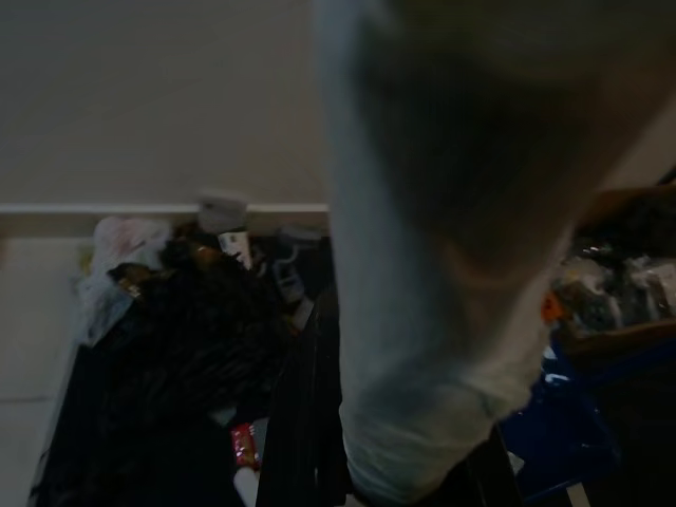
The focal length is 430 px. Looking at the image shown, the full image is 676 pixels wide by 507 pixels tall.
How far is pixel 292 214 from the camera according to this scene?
2.514 ft

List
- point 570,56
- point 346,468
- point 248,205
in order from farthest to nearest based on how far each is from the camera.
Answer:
point 248,205 → point 346,468 → point 570,56

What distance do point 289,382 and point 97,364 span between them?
0.67 meters

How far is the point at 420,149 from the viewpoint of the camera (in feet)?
0.14

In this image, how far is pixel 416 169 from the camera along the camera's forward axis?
0.146 feet

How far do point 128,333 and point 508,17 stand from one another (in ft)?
2.11

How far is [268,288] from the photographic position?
67.9cm

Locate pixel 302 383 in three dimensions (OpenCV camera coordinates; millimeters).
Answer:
(-7, 22, 70)

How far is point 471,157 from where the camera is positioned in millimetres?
43

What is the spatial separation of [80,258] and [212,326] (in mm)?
292

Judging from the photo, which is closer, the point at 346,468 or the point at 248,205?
the point at 346,468

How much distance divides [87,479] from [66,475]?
0.103 feet

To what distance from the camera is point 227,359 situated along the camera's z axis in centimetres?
61.9

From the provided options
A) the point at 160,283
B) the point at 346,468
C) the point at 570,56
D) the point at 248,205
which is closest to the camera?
the point at 570,56

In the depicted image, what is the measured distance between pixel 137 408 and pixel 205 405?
88 millimetres

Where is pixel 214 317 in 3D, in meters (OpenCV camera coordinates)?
(-0.184, 0.094, 0.611)

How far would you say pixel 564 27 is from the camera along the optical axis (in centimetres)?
4.0

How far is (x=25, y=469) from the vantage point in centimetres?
55.6

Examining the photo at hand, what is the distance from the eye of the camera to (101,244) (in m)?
0.70

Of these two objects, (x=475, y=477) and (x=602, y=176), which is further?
(x=475, y=477)

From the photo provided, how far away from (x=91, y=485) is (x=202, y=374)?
18.1 cm

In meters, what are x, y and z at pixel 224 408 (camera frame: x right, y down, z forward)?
(-0.172, 0.227, 0.617)
